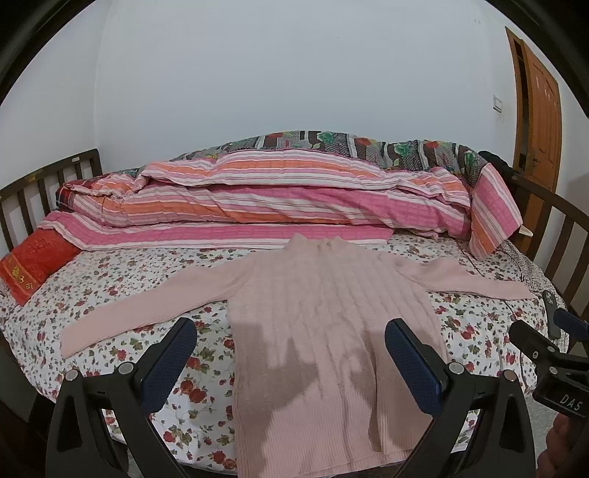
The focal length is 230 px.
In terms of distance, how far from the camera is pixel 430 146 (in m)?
0.619

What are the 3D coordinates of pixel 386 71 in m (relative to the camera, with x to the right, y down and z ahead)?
(0.354, -0.683, 0.575)

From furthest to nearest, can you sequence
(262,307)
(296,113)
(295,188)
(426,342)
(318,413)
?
(296,113) → (295,188) → (262,307) → (426,342) → (318,413)

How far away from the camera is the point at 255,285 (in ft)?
1.411

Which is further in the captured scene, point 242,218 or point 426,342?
point 242,218

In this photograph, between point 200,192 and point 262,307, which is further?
point 200,192

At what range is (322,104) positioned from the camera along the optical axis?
2.179 ft

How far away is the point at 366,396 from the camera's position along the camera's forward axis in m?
0.237

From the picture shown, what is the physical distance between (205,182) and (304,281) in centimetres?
38.9

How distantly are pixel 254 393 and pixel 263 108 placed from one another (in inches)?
32.75

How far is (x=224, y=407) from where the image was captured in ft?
0.757

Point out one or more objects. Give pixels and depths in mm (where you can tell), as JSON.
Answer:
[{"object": "pale pink ribbed sweater", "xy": [324, 331], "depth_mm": 324}, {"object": "floral bedsheet", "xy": [122, 287], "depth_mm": 396}, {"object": "red pillow", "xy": [33, 265]}]

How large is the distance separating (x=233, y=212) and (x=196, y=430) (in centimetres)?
52.7

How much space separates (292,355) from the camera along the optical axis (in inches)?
11.62

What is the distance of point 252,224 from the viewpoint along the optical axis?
63.8cm

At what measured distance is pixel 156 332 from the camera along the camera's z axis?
0.310 metres

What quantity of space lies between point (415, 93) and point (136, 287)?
42.49 inches

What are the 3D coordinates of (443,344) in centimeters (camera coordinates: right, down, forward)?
(24.7, 14.4, 28.6)
